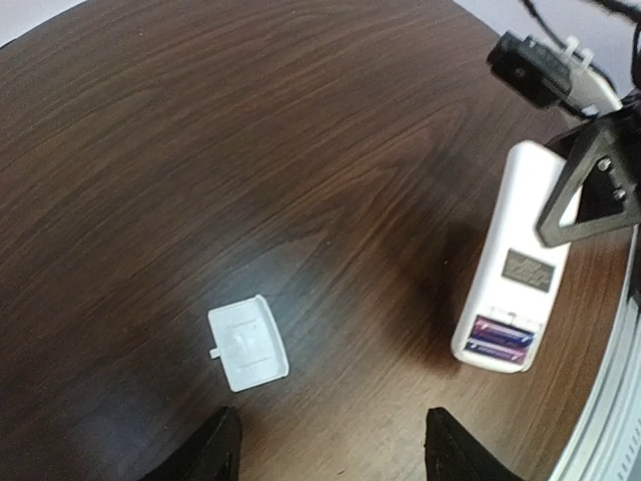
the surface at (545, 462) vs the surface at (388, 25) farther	surface at (388, 25)
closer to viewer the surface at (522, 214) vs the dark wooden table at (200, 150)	surface at (522, 214)
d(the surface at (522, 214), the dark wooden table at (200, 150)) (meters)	0.21
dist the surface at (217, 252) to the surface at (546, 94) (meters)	0.23
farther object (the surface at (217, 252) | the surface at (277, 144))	surface at (277, 144)
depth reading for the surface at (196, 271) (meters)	0.19
